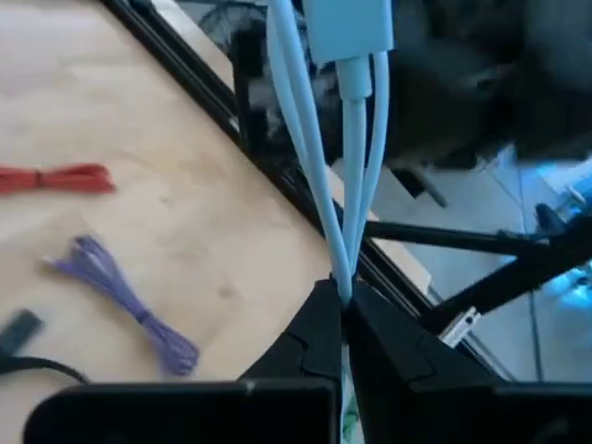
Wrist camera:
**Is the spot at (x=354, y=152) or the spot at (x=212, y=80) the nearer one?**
The spot at (x=354, y=152).

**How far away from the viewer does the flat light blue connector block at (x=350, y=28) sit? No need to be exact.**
8 cm.

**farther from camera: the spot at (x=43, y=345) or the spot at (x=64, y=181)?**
The spot at (x=64, y=181).

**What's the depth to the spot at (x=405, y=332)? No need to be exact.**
7 cm.

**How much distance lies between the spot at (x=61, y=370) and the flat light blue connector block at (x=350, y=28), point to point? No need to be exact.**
33 cm.

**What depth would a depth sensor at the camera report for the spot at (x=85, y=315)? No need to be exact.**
34 cm.

